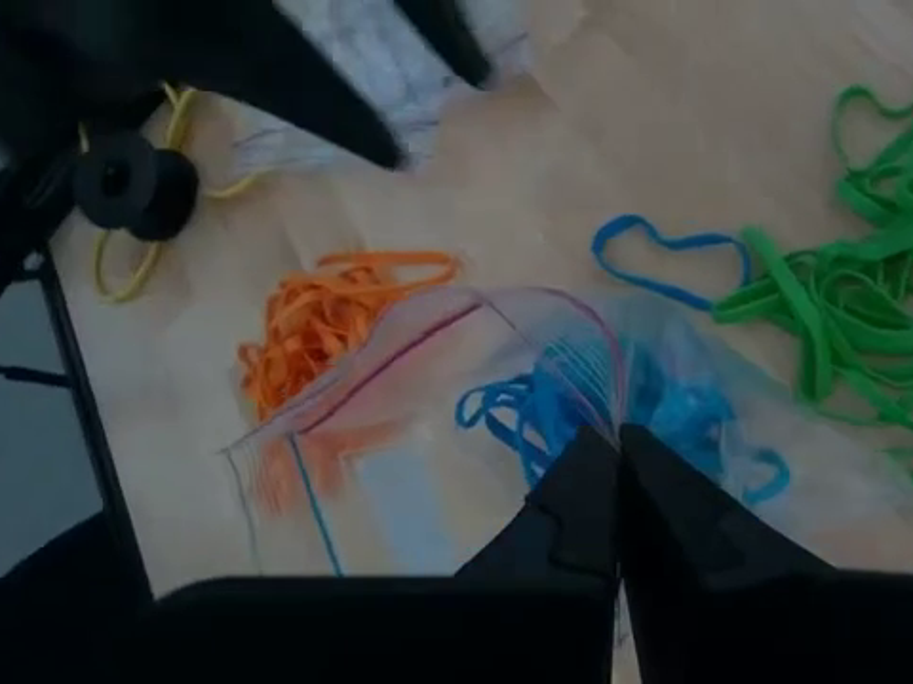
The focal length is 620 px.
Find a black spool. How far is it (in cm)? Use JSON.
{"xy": [137, 179], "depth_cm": 39.8}
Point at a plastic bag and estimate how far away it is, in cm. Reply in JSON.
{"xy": [387, 472], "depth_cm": 32.3}
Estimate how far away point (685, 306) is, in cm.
26.9
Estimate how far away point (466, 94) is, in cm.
33.6
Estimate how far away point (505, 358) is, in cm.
30.4
